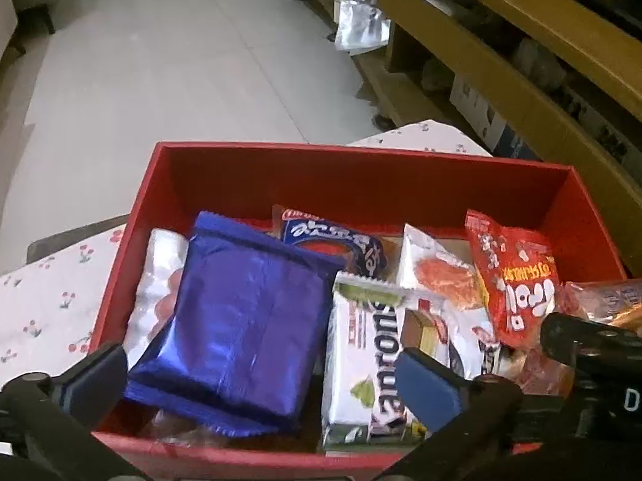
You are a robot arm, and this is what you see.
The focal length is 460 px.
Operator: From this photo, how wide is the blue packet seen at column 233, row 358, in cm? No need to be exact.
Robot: 6
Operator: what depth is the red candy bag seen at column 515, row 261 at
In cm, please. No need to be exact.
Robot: 25
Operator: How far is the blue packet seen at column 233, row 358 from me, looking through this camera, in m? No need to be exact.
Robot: 0.18
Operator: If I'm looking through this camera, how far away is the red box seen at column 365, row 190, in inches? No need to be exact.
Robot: 11
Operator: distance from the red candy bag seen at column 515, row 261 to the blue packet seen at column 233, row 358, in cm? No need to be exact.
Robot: 19
